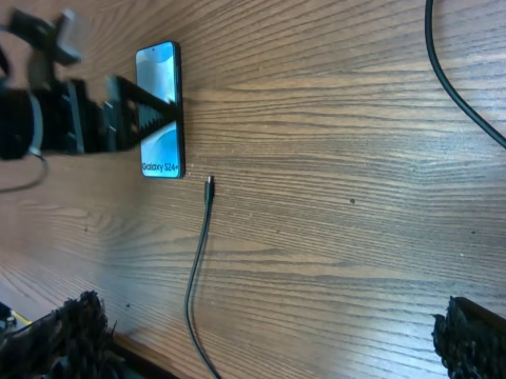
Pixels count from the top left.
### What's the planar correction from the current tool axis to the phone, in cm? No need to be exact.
left 14 centimetres / up 4 centimetres

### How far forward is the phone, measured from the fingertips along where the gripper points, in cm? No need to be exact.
around 35 centimetres

